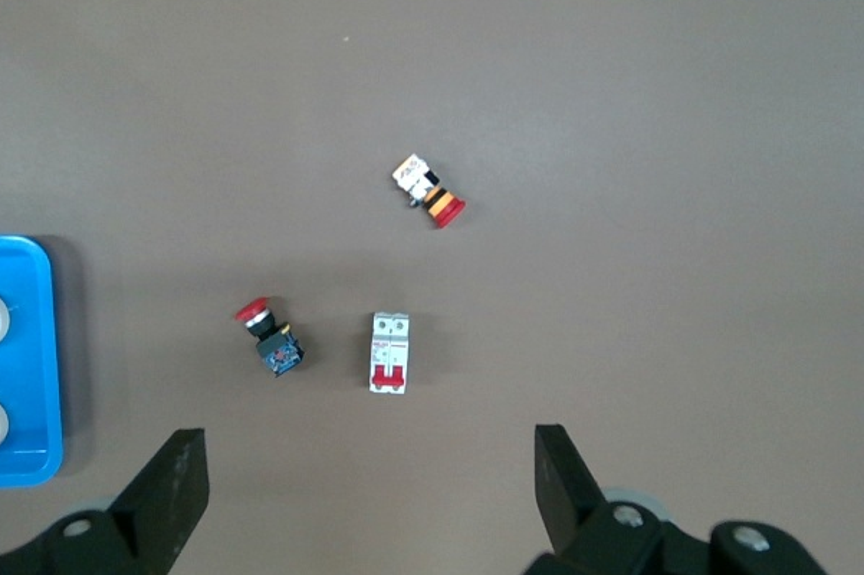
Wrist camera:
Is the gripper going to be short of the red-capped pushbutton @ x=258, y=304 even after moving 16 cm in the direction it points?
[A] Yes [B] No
A
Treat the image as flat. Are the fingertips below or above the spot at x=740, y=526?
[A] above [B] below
A
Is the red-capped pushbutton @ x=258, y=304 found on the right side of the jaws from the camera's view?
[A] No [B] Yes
A
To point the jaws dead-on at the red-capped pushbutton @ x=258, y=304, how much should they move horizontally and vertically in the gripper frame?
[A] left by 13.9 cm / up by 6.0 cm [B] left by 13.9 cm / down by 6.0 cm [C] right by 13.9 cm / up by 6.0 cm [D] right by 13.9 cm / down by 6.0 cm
B
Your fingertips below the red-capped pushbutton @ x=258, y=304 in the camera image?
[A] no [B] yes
B
